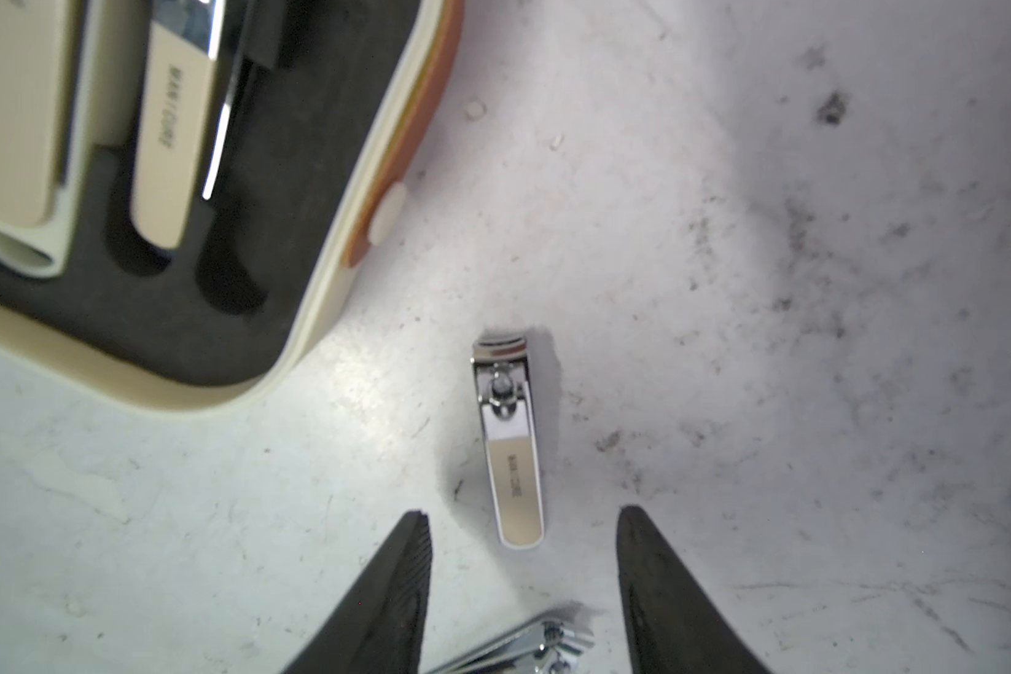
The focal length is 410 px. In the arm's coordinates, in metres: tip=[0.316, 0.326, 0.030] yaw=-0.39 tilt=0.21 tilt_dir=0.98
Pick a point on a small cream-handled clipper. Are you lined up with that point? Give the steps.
Small cream-handled clipper: at (499, 355)
Where the gripper would land: (519, 505)
Gap right in the picture ≈ -0.004 m
Gap up in the picture ≈ 0.037 m
Picture right, in the arm's axes = (cos(yaw), sin(yaw)) = (cos(-0.39), sin(-0.39)) = (0.925, -0.380)
Picture up, in the arm's axes = (-sin(yaw), cos(yaw)) = (0.380, 0.925)
Move = gap right × picture right + gap up × picture up = -0.004 × (0.925, -0.380) + 0.037 × (0.380, 0.925) = (0.010, 0.036) m
New position = tip + move = (0.316, 0.326) + (0.010, 0.036) = (0.326, 0.362) m
Length of the move = √(0.010² + 0.036²) = 0.037 m
Lined up (within 0.02 m)? 0.037 ≥ 0.02, so no
